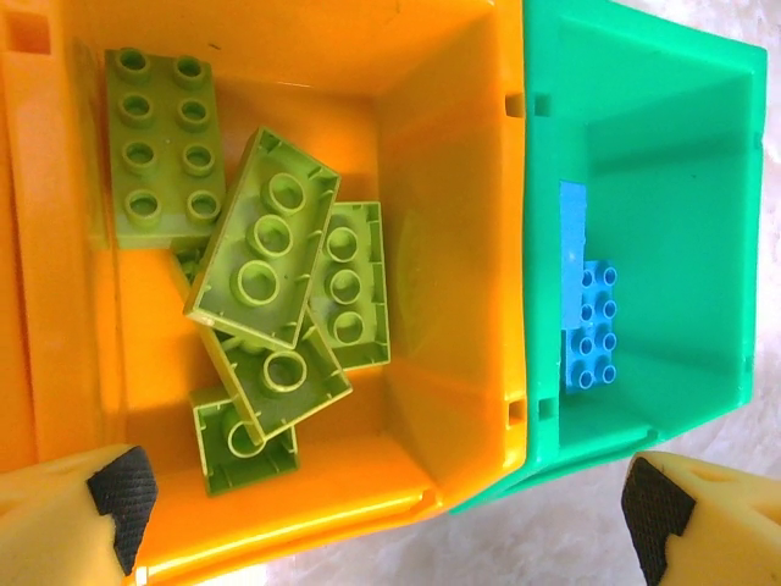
**Question:** Find a green bin and give the pixel.
**Answer:** column 659, row 147

**Question:** Point to a blue lego, then give the depth in cm.
**Answer:** column 588, row 324, 23.2 centimetres

